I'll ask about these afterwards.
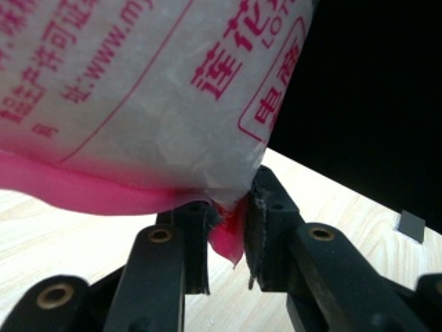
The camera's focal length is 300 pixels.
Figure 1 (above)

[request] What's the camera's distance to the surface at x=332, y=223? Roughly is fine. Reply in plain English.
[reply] About 23 centimetres.
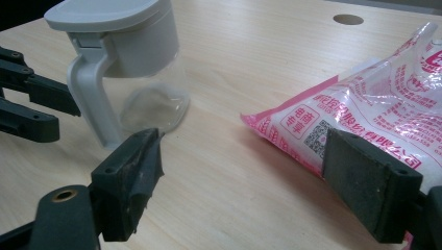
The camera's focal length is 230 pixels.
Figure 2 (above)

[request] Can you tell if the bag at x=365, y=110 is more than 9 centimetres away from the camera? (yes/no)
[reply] Yes.
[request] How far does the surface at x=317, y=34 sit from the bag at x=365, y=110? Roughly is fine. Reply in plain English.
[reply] Somewhere around 25 centimetres.
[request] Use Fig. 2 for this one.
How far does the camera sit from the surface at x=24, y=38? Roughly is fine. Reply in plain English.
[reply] It's about 41 centimetres away.
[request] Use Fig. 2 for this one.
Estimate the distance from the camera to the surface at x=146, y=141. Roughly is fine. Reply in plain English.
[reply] Looks like 8 centimetres.
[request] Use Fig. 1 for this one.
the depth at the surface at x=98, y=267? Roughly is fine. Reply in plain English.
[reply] Somewhere near 15 centimetres.
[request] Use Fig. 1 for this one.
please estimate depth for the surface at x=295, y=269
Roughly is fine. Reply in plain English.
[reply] It's about 8 centimetres away.
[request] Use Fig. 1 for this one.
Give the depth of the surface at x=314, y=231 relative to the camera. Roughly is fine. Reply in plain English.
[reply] Roughly 8 centimetres from the viewpoint.
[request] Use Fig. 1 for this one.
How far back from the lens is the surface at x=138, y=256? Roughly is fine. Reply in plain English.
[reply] Approximately 6 centimetres.
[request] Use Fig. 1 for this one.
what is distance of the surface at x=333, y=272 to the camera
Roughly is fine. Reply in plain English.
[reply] That's 6 centimetres.
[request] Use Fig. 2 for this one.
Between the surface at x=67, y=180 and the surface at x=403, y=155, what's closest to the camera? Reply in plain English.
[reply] It looks like the surface at x=403, y=155 is nearer.
